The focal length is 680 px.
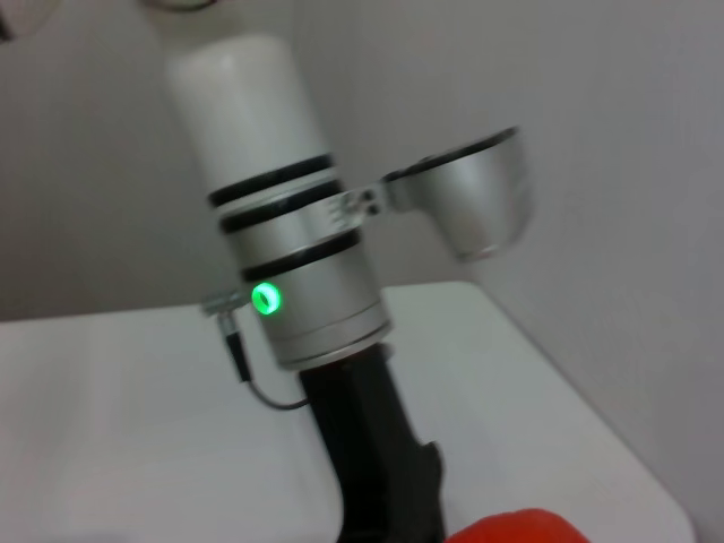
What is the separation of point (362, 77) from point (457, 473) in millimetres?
674

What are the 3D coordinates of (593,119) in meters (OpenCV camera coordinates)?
(0.192, -0.132, 0.593)

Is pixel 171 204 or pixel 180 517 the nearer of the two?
pixel 180 517

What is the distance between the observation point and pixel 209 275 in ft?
3.601

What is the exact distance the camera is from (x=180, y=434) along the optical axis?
581mm

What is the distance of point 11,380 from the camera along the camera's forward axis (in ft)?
2.000

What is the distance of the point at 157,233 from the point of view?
105.2 cm

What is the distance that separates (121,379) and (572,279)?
43.2cm

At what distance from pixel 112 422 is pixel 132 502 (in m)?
0.091

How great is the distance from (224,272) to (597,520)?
0.716 m

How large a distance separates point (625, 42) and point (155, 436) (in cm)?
49.6

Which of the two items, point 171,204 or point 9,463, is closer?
point 9,463

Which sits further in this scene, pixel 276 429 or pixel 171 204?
pixel 171 204

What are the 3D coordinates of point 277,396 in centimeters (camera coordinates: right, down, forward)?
(-8.5, 11.4, 63.3)

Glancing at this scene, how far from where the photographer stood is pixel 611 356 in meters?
0.621

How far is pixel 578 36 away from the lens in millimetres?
592

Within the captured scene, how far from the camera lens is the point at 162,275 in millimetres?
1094

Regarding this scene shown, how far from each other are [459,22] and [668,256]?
0.373 metres

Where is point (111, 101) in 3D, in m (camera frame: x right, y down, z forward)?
(-0.350, -0.233, 0.937)

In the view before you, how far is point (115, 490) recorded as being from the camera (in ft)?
1.722

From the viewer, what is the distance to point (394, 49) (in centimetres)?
93.3
